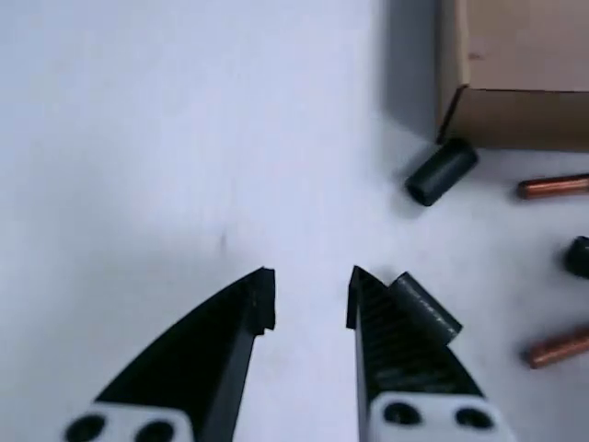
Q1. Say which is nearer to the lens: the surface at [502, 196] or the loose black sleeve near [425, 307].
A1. the loose black sleeve near [425, 307]

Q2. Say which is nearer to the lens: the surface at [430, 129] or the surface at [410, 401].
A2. the surface at [410, 401]

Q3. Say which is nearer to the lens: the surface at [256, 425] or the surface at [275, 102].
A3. the surface at [256, 425]

